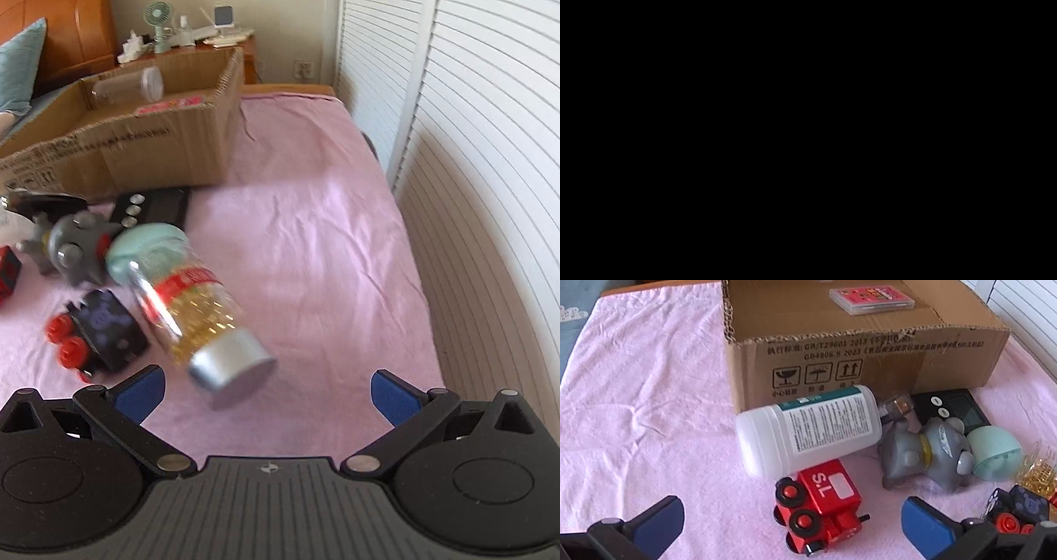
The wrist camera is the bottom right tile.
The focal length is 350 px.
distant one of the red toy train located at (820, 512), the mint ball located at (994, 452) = mint ball
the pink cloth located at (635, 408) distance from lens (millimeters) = 276
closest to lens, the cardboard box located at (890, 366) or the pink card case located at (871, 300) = cardboard box
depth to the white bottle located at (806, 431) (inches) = 8
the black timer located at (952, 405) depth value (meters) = 0.29
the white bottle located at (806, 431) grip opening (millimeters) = 41
